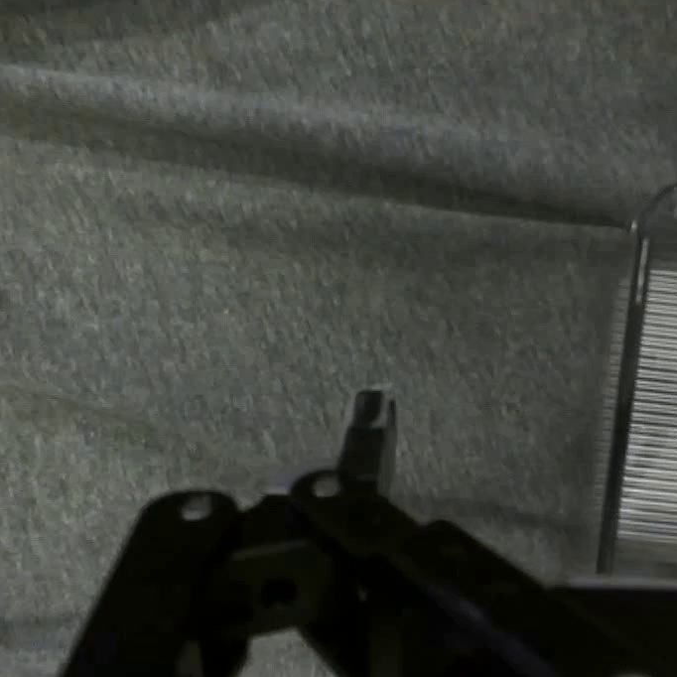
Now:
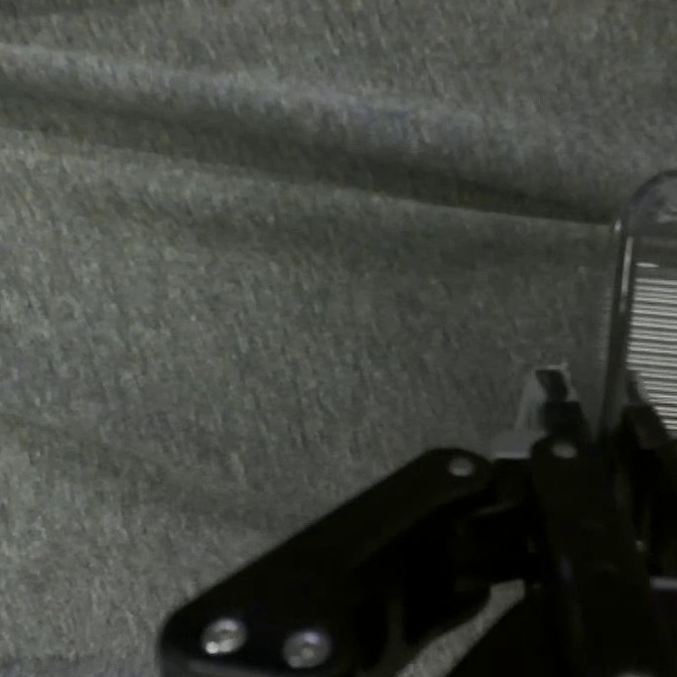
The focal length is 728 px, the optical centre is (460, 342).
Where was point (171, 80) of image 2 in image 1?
[206, 104]
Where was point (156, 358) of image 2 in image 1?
[194, 348]
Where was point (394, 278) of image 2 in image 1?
[403, 274]
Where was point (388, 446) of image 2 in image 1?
[400, 422]
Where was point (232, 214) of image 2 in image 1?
[260, 220]
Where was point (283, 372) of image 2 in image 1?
[307, 359]
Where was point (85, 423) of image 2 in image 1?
[135, 406]
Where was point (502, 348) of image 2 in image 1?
[500, 335]
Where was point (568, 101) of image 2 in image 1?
[555, 115]
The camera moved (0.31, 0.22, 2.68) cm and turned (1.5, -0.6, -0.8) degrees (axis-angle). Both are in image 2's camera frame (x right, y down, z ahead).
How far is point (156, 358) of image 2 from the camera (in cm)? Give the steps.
Same point in image 1: (194, 348)
Lens distortion: small
Without the rotation = (194, 348) rotated by (-1.5, 0.6, 0.8) degrees = (202, 363)
Parallax in x = 202 - 156 = 46 px
Pixels from centre = 202 - 460 = -258 px
Depth = (focal length * move right - pixels from centre * move ahead) / parallax = (728 * 0.31 - (-258) * 2.68) / 46 = (225.68 - (-691.44)) / 46 = 917.12 / 46 = 19.9 cm
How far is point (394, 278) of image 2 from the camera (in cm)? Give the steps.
Same point in image 1: (403, 274)
Lens distortion: small
Without the rotation = (403, 274) rotated by (-1.5, 0.6, 0.8) degrees = (412, 292)
Parallax in x = 412 - 394 = 18 px
Pixels from centre = 412 - 460 = -48 px
Depth = (focal length * move right - pixels from centre * move ahead) / parallax = (728 * 0.31 - (-48) * 2.68) / 18 = (225.68 - (-128.64)) / 18 = 354.32 / 18 = 19.7 cm
